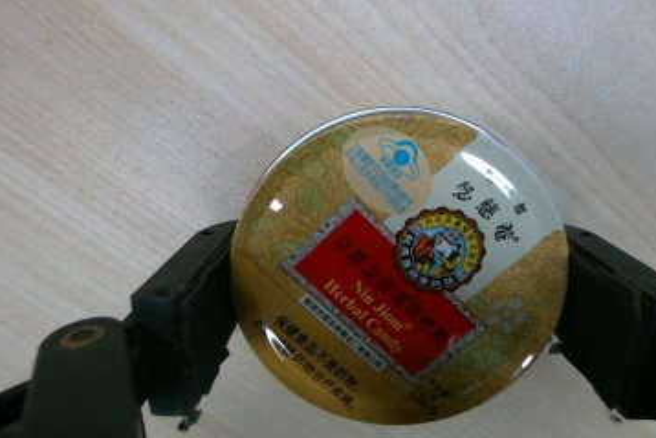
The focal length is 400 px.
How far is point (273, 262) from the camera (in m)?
0.072
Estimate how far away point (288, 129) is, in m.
0.097
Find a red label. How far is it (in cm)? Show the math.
Pixel: (409, 319)
Edge pixels: (324, 238), (443, 355)
Size in pixels = sqrt((443 - 324)^2 + (355 - 238)^2) = 167 px
Real size ≈ 3.2 cm
Distance = focal length * real size / size in pixels = 400 * 3.2 / 167 = 7.7 cm
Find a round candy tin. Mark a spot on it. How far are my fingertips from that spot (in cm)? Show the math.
Where the fingertips would meet: pixel (384, 248), depth ≈ 11.2 cm
Round candy tin: pixel (400, 240), depth ≈ 7.0 cm
Ahead = object depth - fingertip depth = 7.0 - 11.2 = -4.2 cm
Right of the fingertips ≈ -0.1 cm
Down from the fingertips ≈ -0.4 cm
Total distance = sqrt(ahead^2 + right^2 + down^2) = sqrt((-4.2)^2 + (-0.1)^2 + (-0.4)^2) = 4.2 cm
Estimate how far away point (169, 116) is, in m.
0.097
